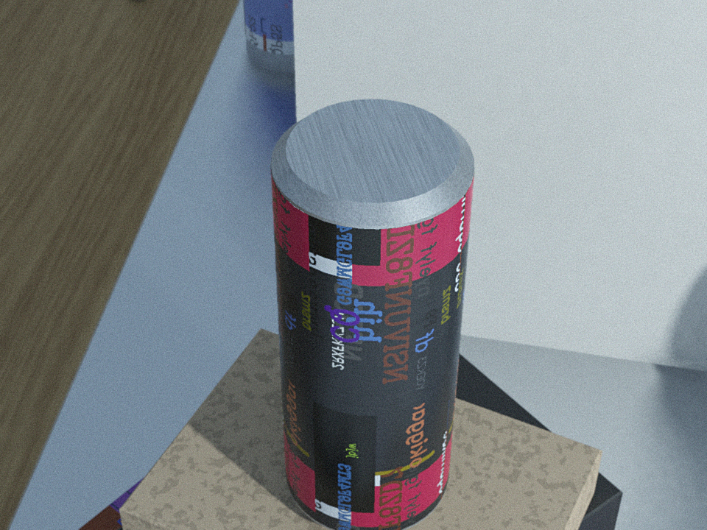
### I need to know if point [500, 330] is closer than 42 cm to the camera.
no

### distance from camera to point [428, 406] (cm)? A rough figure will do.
36 cm

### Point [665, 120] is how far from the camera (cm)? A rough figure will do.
59 cm

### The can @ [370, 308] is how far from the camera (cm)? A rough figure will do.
33 cm

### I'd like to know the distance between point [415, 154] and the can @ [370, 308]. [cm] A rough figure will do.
4 cm

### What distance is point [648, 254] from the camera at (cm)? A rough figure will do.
64 cm

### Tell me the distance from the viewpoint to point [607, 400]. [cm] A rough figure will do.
67 cm

